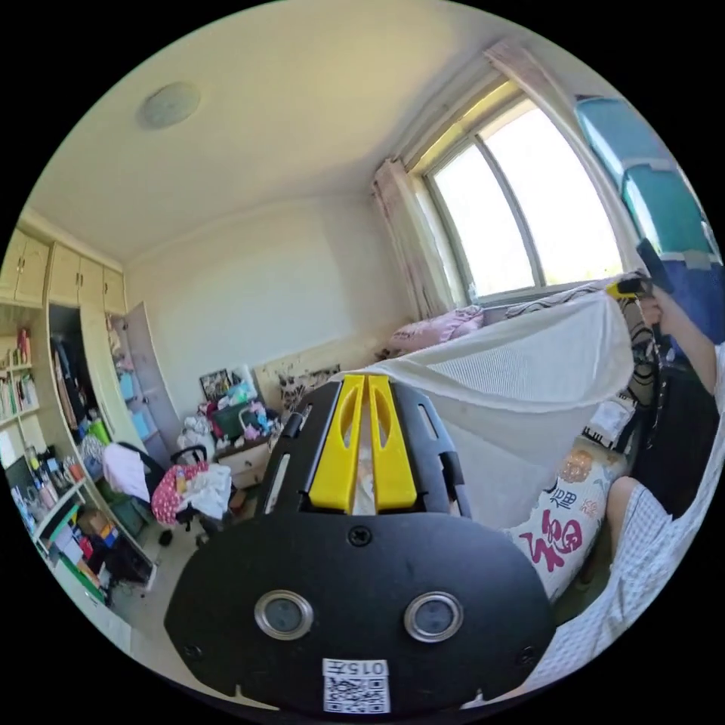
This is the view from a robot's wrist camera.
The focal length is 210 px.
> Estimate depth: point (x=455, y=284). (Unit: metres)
1.91
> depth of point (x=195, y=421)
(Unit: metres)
1.51
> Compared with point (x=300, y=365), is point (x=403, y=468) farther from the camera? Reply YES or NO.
NO
